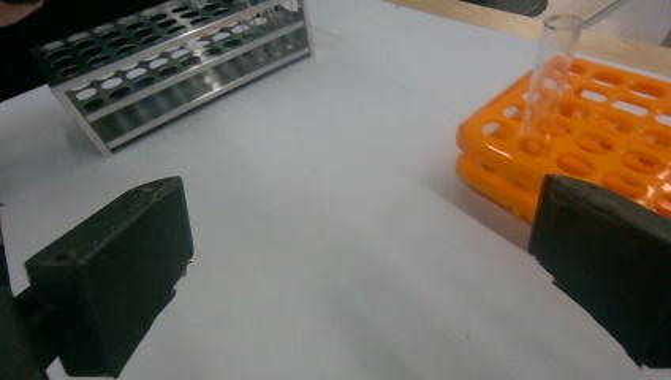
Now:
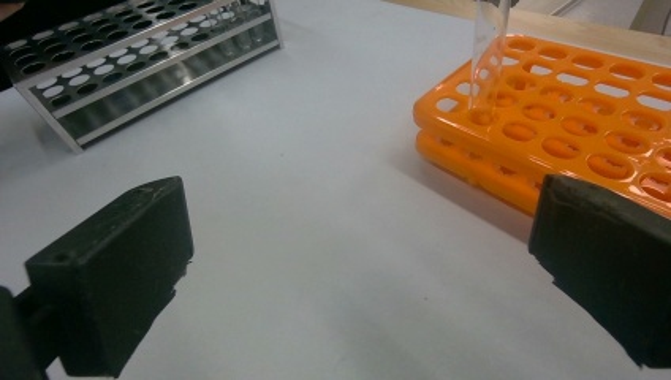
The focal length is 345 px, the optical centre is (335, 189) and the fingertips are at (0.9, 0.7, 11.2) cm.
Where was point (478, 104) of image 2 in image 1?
[529, 132]
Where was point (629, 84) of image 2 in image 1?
out of view
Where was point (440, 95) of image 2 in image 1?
[486, 119]
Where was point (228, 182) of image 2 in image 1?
[256, 195]
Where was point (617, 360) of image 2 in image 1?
out of view
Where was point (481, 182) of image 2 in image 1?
[527, 214]
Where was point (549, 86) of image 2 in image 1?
[606, 115]
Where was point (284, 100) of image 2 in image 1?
[315, 111]
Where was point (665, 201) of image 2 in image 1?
out of view
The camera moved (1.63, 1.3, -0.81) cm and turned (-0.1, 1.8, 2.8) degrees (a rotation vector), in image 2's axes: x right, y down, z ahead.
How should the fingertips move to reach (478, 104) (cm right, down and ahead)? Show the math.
In image 1: (529, 132)
Lens distortion: small
With the camera's turn undone = (529, 132) rotated by (0.1, -1.8, -2.8) degrees = (512, 123)
Disparity in x = 512 − 478 = 34 px
Pixels from centre = 512 − 335 = 177 px
Depth = (focal length × move right − pixels from centre × move ahead) / disparity = (345 × 1.63 − 177 × (-0.81)) / 34 = (562.35 − (-143.37)) / 34 = 705.72 / 34 = 20.8 cm
Right of the camera = (x − centre x) × depth / focal length = (478 − 335) × 20.8 / 345 = 8.6 cm
Down from the camera = (y − centre y) × depth / focal length = (104 − 189) × 20.8 / 345 = -5.1 cm
Offset = (right, down, depth) − fingertips = (8.6, -5.1, 20.8) − (0.9, 0.7, 11.2) = (7.7, -5.8, 9.6) cm
Between the fingers? no
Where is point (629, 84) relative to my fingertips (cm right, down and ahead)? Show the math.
In image 1: out of view, so can't triangulate
Depth by eye ≈ 20.7 cm
Right of the camera ≈ 17.8 cm
Down from the camera ≈ -6.4 cm
Offset = (right, down, depth) − fingertips = (17.8, -6.4, 20.7) − (0.9, 0.7, 11.2) = (16.9, -7.1, 9.5) cm
Between the fingers? no
